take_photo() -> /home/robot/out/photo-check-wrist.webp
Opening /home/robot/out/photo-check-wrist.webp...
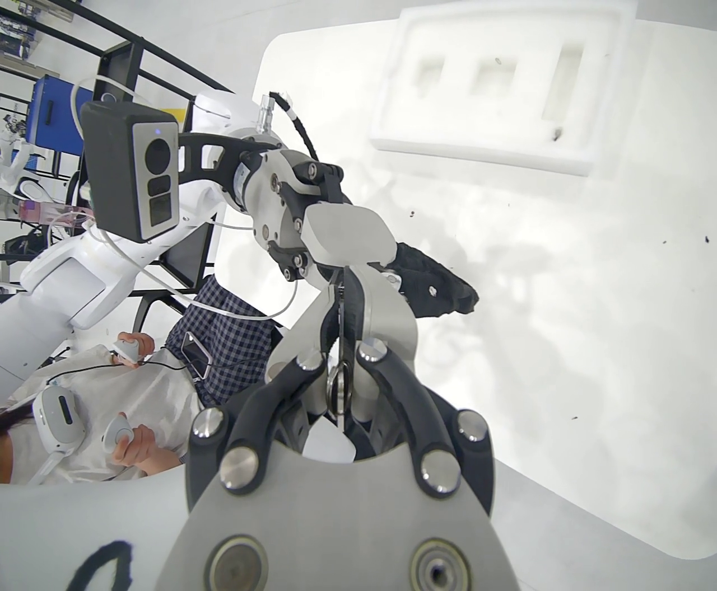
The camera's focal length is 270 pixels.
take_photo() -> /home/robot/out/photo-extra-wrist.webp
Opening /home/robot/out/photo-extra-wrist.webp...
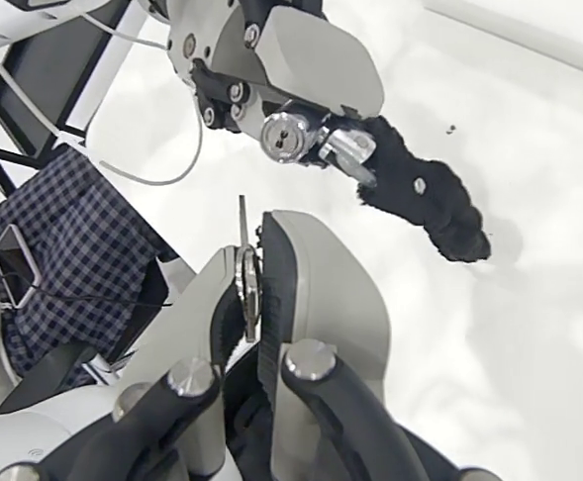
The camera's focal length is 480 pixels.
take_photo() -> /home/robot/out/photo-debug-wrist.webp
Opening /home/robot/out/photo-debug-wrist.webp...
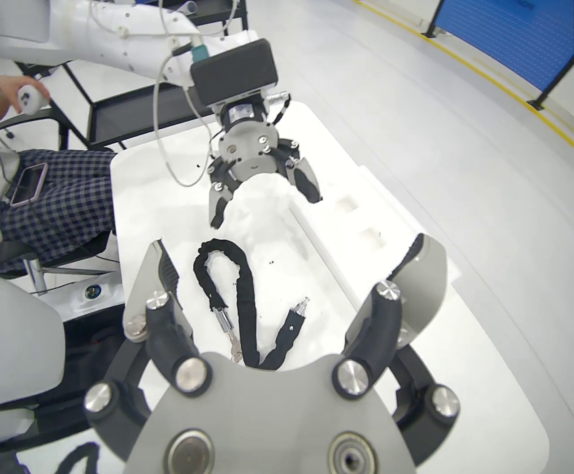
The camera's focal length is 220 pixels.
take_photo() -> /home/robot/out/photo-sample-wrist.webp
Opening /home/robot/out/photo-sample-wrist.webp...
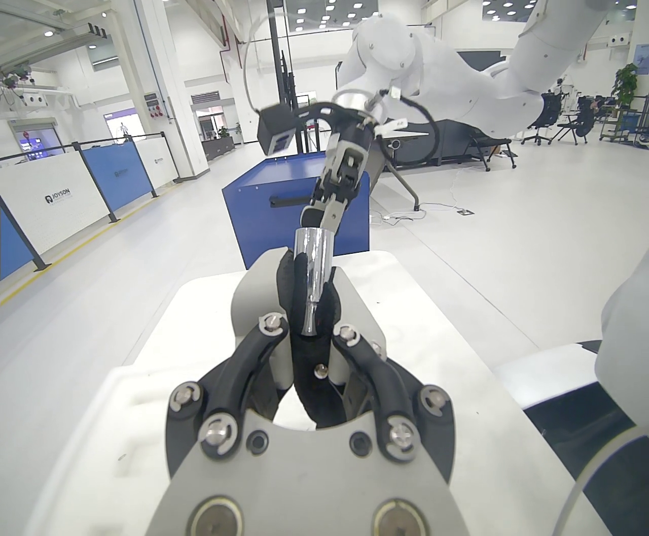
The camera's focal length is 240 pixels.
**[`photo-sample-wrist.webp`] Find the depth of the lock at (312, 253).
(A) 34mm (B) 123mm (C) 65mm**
(B)

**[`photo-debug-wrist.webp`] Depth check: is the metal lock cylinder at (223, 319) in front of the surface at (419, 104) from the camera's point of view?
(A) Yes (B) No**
(A)

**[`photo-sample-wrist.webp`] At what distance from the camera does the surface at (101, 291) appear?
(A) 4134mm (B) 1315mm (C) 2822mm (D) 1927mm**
(D)

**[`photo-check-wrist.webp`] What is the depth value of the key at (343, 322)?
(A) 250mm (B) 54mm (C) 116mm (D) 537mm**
(C)

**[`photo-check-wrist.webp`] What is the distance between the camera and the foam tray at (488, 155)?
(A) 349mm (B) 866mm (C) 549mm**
(A)

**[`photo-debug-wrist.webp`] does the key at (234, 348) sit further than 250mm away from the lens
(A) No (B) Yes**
(B)

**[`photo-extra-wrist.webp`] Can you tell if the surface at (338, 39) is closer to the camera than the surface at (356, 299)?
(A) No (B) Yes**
(A)

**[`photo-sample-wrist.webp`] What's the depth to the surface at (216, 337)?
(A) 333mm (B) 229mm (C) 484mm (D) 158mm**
(C)

